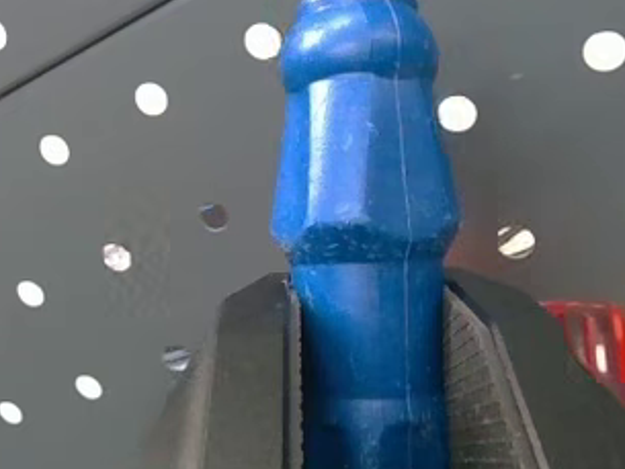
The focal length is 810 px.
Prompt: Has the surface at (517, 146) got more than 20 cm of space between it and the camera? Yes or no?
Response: no

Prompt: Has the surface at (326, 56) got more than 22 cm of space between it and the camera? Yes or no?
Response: no

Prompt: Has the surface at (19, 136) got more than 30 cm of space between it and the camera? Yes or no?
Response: no

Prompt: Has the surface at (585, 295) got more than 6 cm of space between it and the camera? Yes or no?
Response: yes

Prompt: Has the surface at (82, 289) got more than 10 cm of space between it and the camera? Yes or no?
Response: yes

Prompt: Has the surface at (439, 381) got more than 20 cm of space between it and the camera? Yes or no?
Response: no

